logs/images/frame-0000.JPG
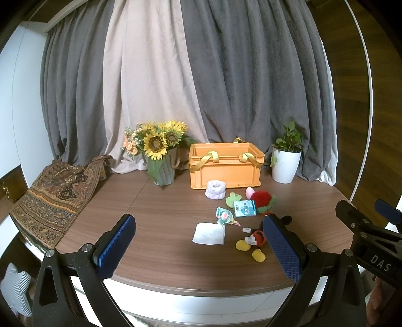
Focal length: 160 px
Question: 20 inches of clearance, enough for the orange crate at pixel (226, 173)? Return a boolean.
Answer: true

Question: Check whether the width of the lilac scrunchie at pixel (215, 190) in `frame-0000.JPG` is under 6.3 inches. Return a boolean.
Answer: true

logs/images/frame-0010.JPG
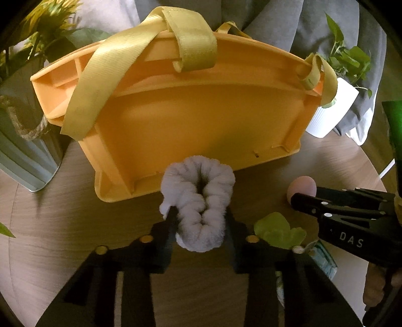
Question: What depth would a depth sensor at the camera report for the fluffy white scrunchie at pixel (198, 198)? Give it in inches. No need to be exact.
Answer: 4 inches

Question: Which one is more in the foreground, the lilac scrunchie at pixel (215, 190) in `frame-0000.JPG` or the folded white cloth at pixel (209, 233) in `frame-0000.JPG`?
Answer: the folded white cloth

